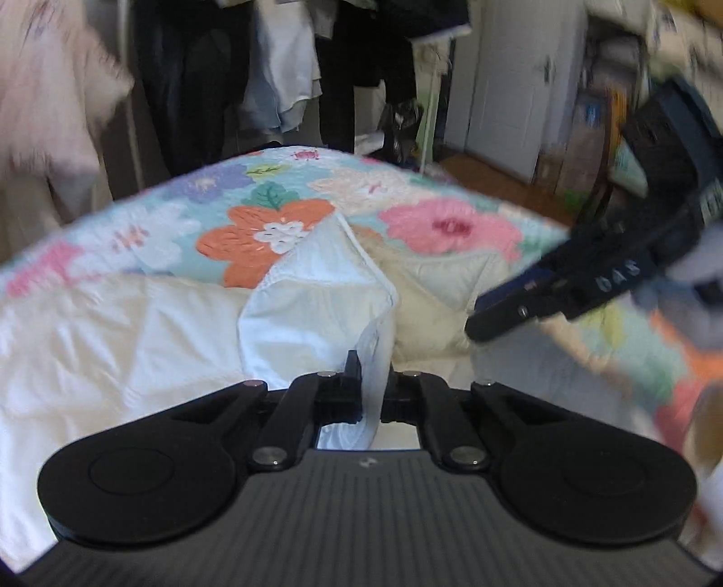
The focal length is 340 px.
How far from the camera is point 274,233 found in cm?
32.6

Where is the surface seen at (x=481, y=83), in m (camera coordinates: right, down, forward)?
(0.970, -1.723, 2.404)

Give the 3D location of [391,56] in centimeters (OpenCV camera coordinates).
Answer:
(8.8, -85.6, 105.3)

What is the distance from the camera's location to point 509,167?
2.539 metres

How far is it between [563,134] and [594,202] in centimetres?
75.1

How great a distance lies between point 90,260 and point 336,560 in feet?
1.236

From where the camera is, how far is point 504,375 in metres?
0.199

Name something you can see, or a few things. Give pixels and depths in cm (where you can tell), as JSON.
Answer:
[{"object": "pale quilted garment", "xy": [316, 307]}, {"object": "flowered bedspread", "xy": [271, 226], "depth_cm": 33.6}]

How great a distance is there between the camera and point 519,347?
21.9 centimetres

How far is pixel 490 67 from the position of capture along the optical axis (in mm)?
2260

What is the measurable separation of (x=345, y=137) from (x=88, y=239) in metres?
1.019

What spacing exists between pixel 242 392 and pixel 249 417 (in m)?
0.010

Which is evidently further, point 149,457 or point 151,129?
point 151,129

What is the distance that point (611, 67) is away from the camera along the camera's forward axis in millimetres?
1566

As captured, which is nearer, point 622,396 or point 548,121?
point 622,396

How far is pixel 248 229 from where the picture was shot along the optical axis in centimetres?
32.9

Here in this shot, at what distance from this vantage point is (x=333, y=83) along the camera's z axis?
975 mm

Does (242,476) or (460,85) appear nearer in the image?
(242,476)
